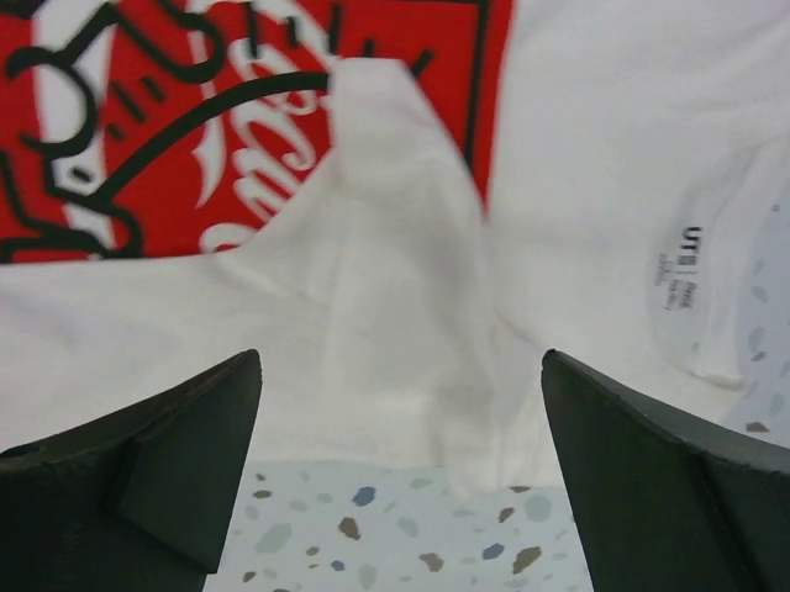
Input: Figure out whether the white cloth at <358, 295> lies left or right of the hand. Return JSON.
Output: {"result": "left"}
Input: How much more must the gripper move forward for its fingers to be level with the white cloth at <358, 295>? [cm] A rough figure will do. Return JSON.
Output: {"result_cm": 8}
